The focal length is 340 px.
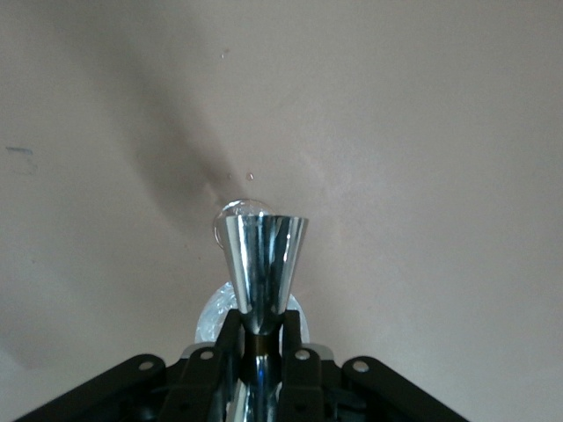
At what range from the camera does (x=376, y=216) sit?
0.36 meters

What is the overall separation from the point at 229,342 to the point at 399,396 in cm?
6.4

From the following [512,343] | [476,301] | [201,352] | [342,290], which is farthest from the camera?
[512,343]

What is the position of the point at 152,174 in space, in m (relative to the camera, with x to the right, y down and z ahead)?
(-0.122, -0.037, 0.315)

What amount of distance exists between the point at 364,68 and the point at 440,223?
0.19 meters

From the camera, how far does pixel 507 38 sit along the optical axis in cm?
29.0

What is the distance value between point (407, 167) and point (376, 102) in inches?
2.98

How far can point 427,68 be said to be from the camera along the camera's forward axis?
0.29 m

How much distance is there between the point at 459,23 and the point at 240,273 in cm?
28.2

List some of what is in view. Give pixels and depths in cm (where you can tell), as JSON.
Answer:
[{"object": "glass", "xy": [207, 319]}, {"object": "shiny metal jigger", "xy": [264, 260], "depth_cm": 14.2}]

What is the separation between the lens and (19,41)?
0.833 ft

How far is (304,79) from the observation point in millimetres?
289

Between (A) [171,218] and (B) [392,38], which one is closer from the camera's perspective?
(B) [392,38]

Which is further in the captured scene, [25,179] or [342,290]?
[342,290]

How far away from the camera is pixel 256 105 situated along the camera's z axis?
295 millimetres

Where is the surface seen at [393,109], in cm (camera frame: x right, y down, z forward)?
(10.0, -9.6, 30.9)

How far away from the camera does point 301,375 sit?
0.10 m

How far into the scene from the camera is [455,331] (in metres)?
0.47
